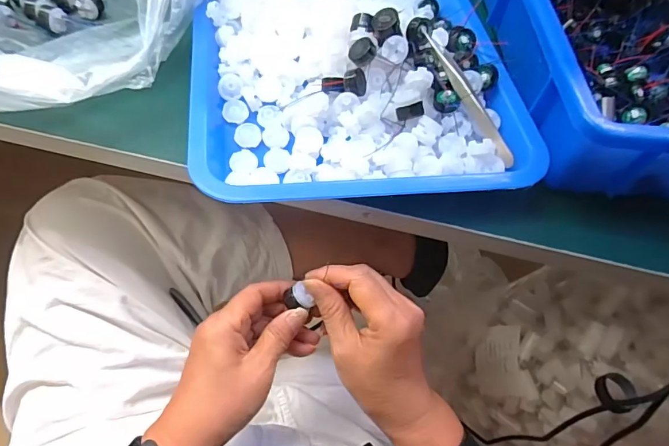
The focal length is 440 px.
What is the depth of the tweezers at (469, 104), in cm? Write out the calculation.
Opposite edges: (425, 31), (511, 167)
True size across the view ≈ 12.6 cm
Size in pixels = √((511 − 425)² + (167 − 31)²) = 161 px
Depth = focal length × true size / size in pixels = 440 × 12.6 / 161 = 34.4 cm
